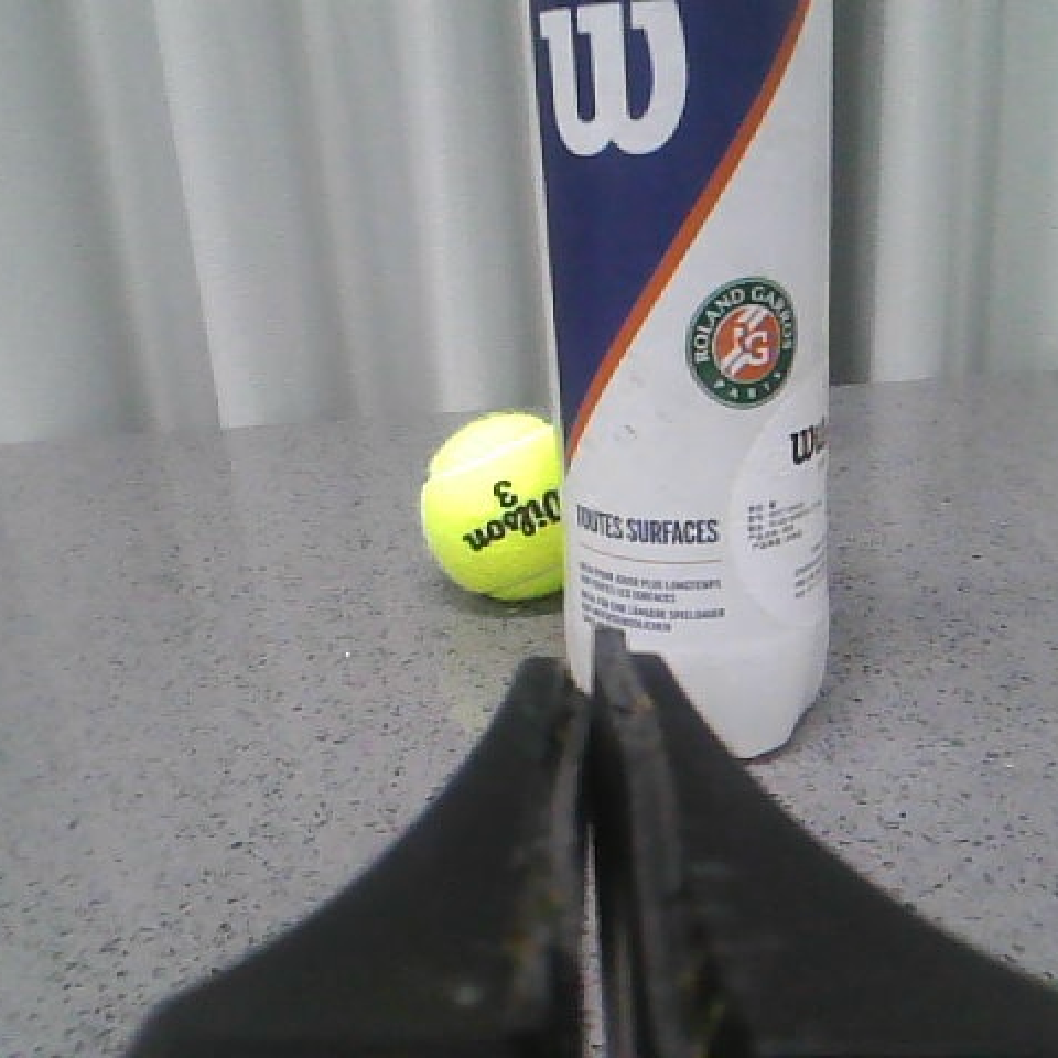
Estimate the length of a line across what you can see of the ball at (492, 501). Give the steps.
Physical size: about 6.5 cm
Edge pixels: (492, 415), (492, 596)
Size in the image = 596 - 415 = 181 px
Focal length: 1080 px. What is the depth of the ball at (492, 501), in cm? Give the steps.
Depth = focal length * physical size / size in the image = 1080 * 6.5 / 181 = 38.8 cm
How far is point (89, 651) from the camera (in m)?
0.39
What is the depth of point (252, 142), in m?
0.63
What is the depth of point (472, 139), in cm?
62.9
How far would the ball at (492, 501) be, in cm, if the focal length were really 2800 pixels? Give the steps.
Depth = focal length * physical size / size in the image = 2800 * 6.5 / 181 = 100.6 cm
